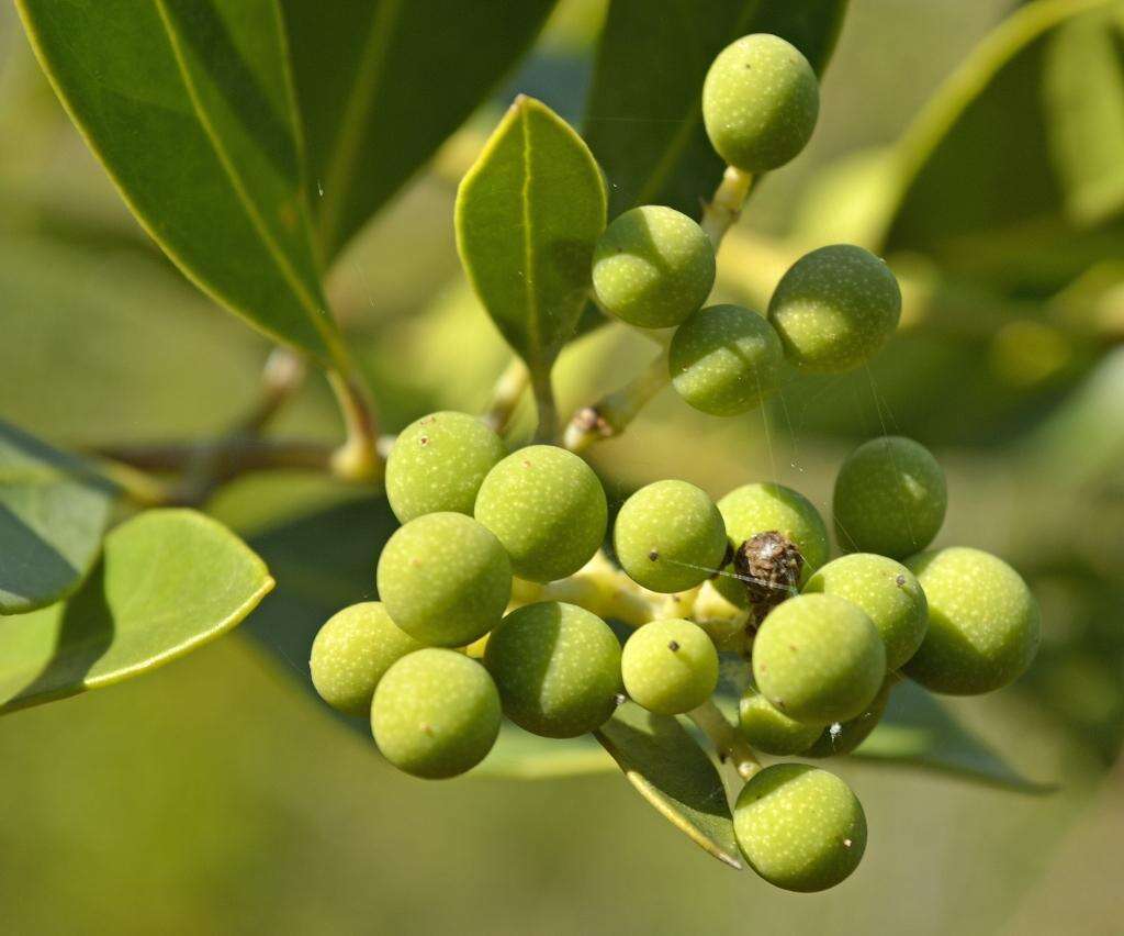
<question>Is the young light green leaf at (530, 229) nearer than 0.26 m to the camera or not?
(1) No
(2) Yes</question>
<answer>2</answer>
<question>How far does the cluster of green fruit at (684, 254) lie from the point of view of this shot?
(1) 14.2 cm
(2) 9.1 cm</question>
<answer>1</answer>
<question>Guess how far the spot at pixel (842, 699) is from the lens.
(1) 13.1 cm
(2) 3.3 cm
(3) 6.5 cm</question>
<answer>1</answer>
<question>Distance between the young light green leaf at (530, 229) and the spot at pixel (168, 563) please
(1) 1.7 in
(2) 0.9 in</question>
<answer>1</answer>
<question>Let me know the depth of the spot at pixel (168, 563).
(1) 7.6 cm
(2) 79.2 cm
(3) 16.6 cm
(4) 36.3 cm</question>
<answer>3</answer>
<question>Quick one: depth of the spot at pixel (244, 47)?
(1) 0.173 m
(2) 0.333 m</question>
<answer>1</answer>
